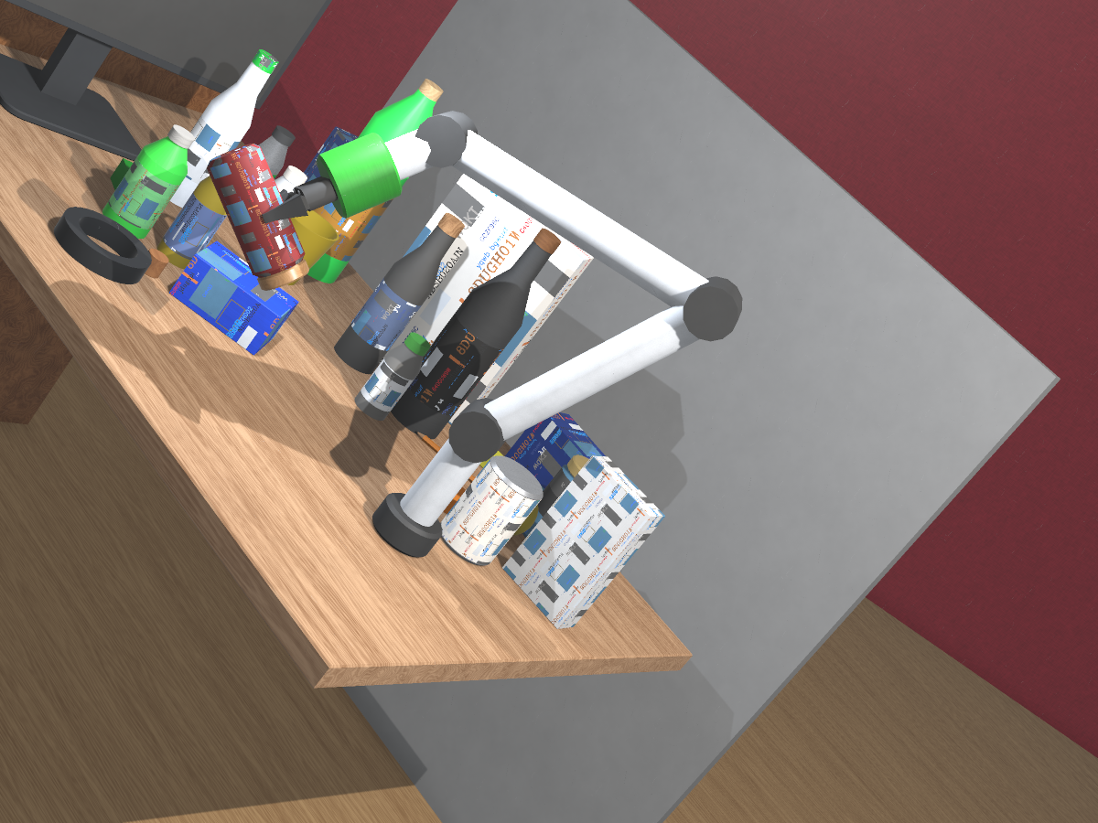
Range to the spot at x=532, y=820? A rough figure will do. 9 ft
From the camera, how far is the box near x=232, y=297? A rough figure will do. 7 ft
What's the camera's distance to the bottle near x=193, y=225? A rough figure will do. 7 ft
What's the distance from my viewpoint to the cylinder near x=156, y=263? A rough figure will do. 7 ft
How far would I have to move to get from the box near x=232, y=297 to the spot at x=758, y=30 in a straight line? A rough figure will do. 9 ft
